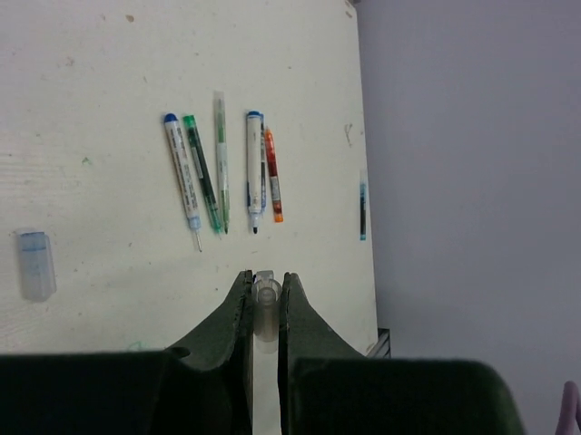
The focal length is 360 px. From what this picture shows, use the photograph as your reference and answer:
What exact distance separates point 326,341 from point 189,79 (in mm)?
316

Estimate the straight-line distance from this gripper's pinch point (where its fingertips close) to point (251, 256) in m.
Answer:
0.26

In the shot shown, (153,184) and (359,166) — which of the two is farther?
(359,166)

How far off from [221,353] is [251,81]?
0.39 m

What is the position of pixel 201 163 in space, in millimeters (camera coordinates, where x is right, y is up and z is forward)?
(-89, 53, 333)

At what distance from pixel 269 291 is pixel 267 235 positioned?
12.15 inches

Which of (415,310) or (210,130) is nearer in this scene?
(210,130)

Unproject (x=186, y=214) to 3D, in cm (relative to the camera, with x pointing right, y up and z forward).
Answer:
(-10.0, 0.5, 32.4)

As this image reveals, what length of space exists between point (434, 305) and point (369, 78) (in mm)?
508

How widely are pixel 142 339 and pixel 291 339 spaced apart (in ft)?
0.80

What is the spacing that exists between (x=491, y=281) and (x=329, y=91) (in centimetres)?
48.0

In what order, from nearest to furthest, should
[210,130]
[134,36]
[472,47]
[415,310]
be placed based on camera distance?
[134,36]
[210,130]
[472,47]
[415,310]

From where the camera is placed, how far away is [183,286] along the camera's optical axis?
1.050 ft

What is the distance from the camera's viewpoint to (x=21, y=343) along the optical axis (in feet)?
0.70

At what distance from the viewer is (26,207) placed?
0.22 meters

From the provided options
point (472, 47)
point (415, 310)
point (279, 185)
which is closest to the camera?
point (279, 185)

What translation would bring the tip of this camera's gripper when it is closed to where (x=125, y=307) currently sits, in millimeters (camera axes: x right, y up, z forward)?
(-123, -43, 123)

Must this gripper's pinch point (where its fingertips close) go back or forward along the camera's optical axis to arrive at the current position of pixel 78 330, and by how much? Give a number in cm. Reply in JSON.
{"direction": "forward", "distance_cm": 9.3}

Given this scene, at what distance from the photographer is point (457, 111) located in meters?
0.68

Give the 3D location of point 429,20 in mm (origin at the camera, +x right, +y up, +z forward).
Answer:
(262, 392, 686)

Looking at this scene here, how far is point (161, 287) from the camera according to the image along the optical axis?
30.0 cm

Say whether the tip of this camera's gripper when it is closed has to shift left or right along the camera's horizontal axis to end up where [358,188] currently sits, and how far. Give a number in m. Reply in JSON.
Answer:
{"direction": "right", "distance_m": 0.129}

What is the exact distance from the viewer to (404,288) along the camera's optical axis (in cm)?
78.1

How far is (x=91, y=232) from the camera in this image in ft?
0.82

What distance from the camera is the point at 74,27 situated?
243mm

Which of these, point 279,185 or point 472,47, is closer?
point 279,185

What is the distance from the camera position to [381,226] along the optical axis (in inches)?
31.01
